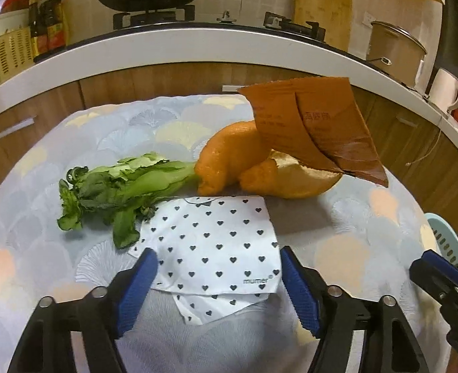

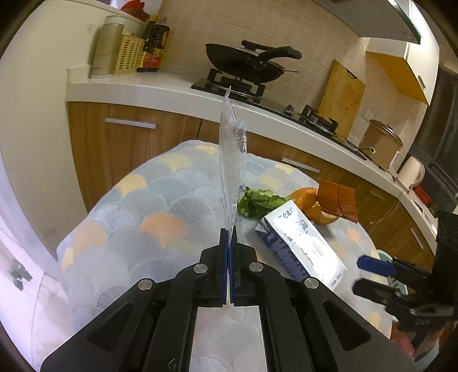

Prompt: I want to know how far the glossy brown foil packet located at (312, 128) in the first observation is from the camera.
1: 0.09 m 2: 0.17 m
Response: 1

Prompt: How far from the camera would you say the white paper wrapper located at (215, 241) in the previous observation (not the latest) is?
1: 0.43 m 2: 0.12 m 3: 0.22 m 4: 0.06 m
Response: 2

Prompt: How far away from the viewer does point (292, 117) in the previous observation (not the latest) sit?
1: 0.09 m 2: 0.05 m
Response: 1

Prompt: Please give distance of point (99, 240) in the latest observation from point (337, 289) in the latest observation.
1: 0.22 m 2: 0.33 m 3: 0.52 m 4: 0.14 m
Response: 2

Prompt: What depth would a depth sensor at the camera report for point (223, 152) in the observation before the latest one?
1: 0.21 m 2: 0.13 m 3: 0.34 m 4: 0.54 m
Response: 2

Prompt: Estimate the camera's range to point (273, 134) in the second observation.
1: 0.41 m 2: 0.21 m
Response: 1

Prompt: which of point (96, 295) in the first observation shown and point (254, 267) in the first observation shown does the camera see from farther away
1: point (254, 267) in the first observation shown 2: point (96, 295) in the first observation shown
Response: 1

